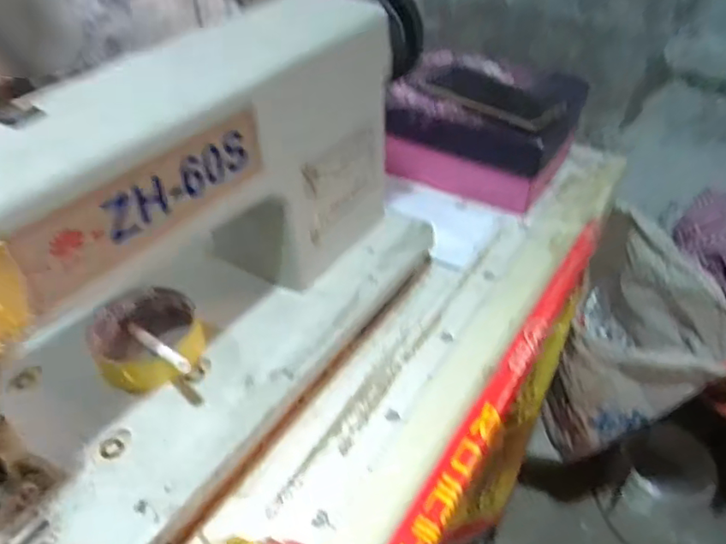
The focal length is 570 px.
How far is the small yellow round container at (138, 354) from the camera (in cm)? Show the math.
Endpoints: (88, 340), (206, 340)
Physical size ~ 9.1 cm
Apparent size = 206 - 88 = 118 px
Distance from the camera = focal length * physical size / apparent size = 570 * 9.1 / 118 = 44.0 cm
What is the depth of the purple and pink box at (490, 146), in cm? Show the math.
Endpoints: (387, 94), (569, 149)
Physical size ~ 24.4 cm
Apparent size = sqrt((569 - 387)**2 + (149 - 94)**2) = 190 px
Distance from the camera = focal length * physical size / apparent size = 570 * 24.4 / 190 = 73.2 cm
